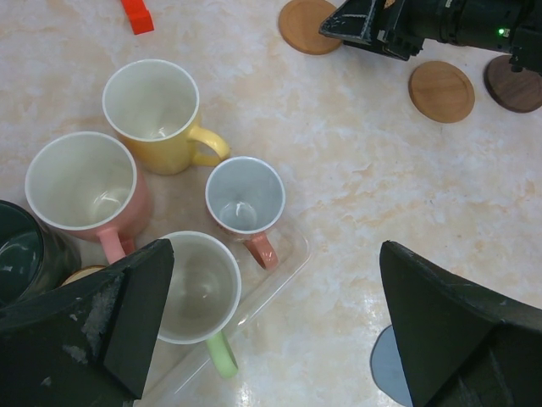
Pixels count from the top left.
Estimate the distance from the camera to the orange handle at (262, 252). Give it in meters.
0.317m
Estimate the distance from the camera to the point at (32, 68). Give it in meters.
0.418m
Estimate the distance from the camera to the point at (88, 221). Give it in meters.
0.373m
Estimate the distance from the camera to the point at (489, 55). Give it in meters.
0.507m
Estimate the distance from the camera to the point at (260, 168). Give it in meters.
0.324m
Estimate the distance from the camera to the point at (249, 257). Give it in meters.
0.384m
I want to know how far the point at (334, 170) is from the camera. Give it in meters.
0.425m
